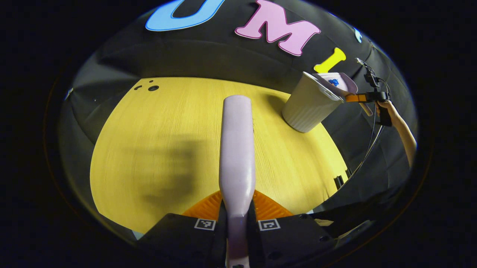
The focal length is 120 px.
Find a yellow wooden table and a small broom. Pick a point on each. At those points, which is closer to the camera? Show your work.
Yellow wooden table: at (156, 149), depth ≈ 26.2 cm
Small broom: at (237, 149), depth ≈ 11.4 cm
Compare the depths: 11.4 < 26.2
Answer: small broom
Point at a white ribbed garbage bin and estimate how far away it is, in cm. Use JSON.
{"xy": [309, 107], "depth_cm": 38.0}
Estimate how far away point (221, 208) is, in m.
0.092
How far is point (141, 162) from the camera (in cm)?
22.6
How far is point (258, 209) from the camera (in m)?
0.091
